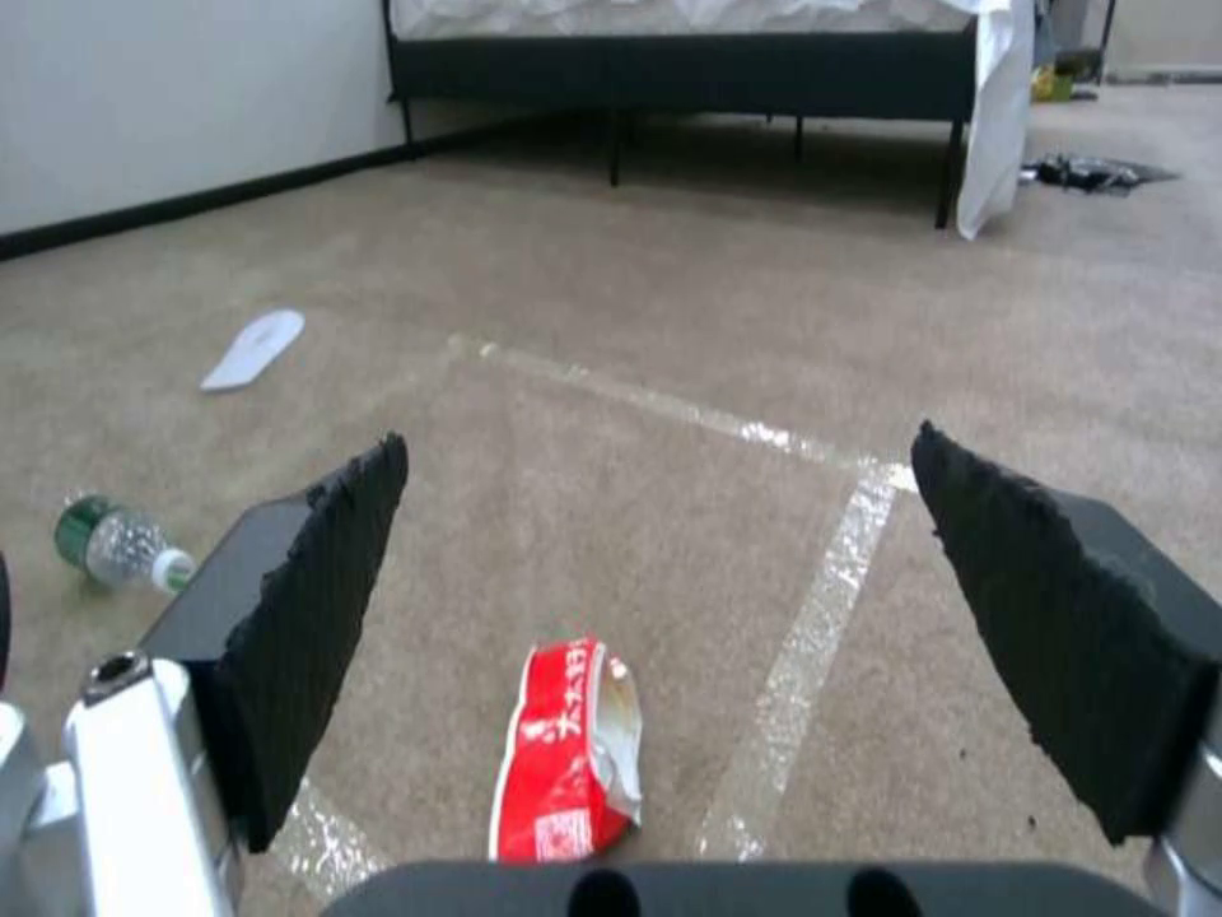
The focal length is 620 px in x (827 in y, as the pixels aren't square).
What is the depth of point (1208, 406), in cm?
84.3
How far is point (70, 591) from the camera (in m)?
0.64
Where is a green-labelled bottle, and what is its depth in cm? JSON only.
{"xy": [116, 543], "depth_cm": 62.6}
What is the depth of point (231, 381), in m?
1.00
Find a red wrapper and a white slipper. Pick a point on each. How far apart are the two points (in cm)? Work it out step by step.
Red wrapper: at (568, 753), depth: about 44.3 cm
White slipper: at (253, 347), depth: about 110.6 cm
Offset in the image plane: about 68.2 cm
Depth offset = 110.6 - 44.3 = 66.3 cm
Straight-line distance = sqrt(offset in the image plane^2 + depth offset^2) = sqrt(68.2^2 + 66.3^2) = 95.1 cm
